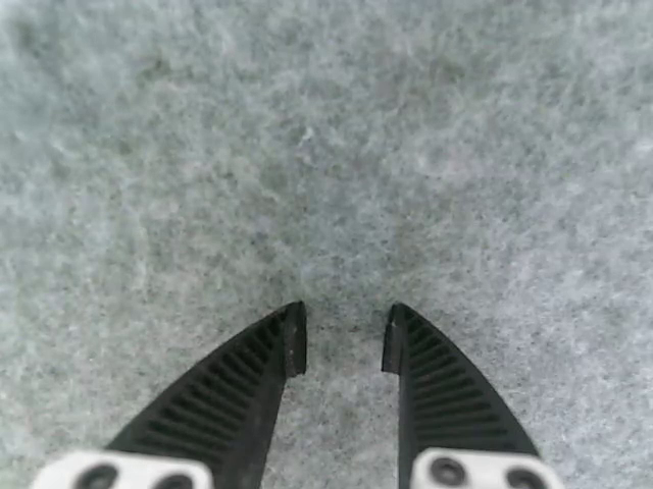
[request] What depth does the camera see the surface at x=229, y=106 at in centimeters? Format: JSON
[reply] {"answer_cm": 9.9}
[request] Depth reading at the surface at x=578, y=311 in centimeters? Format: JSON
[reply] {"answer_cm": 11.5}
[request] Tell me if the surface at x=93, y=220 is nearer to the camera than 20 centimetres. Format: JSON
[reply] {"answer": true}
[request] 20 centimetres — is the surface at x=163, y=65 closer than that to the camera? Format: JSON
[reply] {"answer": true}
